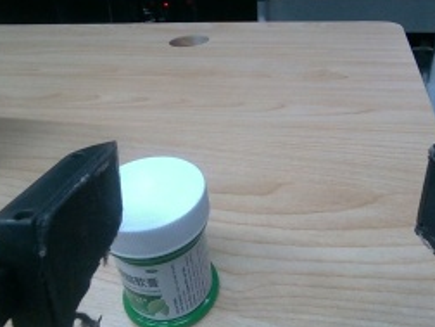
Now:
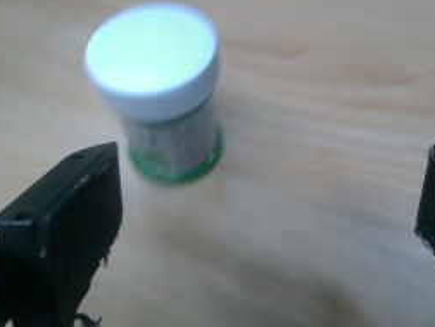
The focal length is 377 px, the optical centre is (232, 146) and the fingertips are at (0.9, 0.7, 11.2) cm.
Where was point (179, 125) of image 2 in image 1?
[176, 259]
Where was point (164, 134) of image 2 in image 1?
[163, 272]
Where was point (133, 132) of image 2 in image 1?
[130, 277]
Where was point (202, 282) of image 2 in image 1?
out of view
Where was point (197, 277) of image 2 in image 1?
out of view
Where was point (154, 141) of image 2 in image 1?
[152, 281]
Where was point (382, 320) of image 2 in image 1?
out of view
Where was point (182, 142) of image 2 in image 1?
[179, 280]
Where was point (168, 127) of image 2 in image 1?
[166, 264]
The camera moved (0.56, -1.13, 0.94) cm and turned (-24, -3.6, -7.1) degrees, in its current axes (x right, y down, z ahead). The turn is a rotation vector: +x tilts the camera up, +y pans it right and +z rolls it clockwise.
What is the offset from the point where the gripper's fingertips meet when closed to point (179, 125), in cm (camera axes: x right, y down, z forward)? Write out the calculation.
In image 1: (176, 259)
Lens distortion: small
Corrected for the turn = (176, 259) rotated by (24, 3.6, 7.1) degrees = (198, 92)
Shift in y = 92 - 125 = -33 px
Pixels from centre = 92 - 146 = -54 px
Depth = (focal length · move down - pixels from centre · move ahead) / shift = (377 · (-1.13) - (-54) · 0.94) / (-33) = (-426.01 - (-50.76)) / (-33) = -375.25 / (-33) = 11.4 cm
Right of the camera = (x - centre x) · depth / focal length = (179 - 232) · 11.4 / 377 = -1.6 cm
Down from the camera = (y - centre y) · depth / focal length = (125 - 146) · 11.4 / 377 = -0.6 cm
Offset = (right, down, depth) - fingertips = (-1.6, -0.6, 11.4) - (0.9, 0.7, 11.2) = (-2.5, -1.3, 0.2) cm
Is that point where the fingertips would close? maybe
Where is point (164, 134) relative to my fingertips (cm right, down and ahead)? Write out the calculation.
In image 1: (163, 272)
Lens distortion: small
Corrected for the turn = (163, 272) rotated by (24, 3.6, 7.1) degrees = (185, 102)
Shift in y = 102 - 134 = -32 px
Pixels from centre = 102 - 146 = -44 px
Depth = (focal length · move down - pixels from centre · move ahead) / shift = (377 · (-1.13) - (-44) · 0.94) / (-32) = (-426.01 - (-41.36)) / (-32) = -384.65 / (-32) = 12.0 cm
Right of the camera = (x - centre x) · depth / focal length = (164 - 232) · 12.0 / 377 = -2.2 cm
Down from the camera = (y - centre y) · depth / focal length = (134 - 146) · 12.0 / 377 = -0.4 cm
Offset = (right, down, depth) - fingertips = (-2.2, -0.4, 12.0) - (0.9, 0.7, 11.2) = (-3.1, -1.1, 0.8) cm
Is that point where the fingertips would close? maybe
